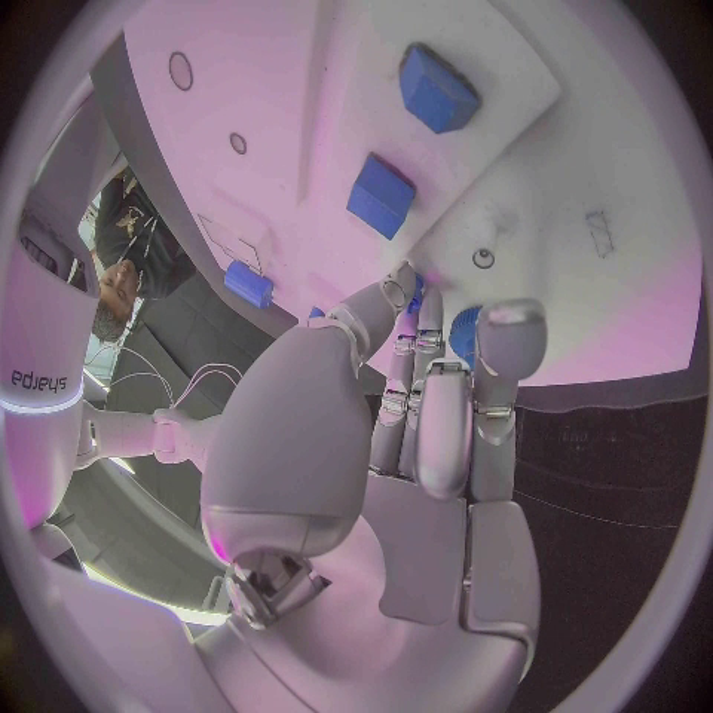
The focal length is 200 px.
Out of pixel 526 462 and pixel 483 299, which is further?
pixel 526 462

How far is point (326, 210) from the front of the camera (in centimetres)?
10.3

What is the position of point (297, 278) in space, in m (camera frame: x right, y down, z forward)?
(-0.064, -0.067, 0.196)

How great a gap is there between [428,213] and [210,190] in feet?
0.568

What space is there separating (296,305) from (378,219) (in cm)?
21.7

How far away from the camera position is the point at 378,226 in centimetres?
7.1

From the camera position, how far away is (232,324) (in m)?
1.043

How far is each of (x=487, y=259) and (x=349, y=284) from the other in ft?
0.378

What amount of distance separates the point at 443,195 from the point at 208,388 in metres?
1.318

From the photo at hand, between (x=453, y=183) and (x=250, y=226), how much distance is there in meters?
0.148

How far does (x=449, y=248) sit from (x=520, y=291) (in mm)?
47

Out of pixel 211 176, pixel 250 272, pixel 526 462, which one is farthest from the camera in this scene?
pixel 526 462

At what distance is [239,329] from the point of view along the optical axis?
1051 mm

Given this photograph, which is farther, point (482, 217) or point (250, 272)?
point (250, 272)

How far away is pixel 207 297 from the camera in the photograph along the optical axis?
101.4 cm

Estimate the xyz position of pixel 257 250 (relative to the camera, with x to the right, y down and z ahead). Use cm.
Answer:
(-8.2, -7.0, 14.1)

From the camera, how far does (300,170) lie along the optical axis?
81 millimetres

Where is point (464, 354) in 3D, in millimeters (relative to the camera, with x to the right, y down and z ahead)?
(84, -3, 148)

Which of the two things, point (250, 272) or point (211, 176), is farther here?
point (250, 272)

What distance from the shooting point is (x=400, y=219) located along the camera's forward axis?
0.066m

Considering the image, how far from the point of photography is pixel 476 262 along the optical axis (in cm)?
7.4

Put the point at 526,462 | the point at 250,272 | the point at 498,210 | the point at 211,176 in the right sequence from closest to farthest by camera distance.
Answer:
the point at 498,210, the point at 211,176, the point at 250,272, the point at 526,462

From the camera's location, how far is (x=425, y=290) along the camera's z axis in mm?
129
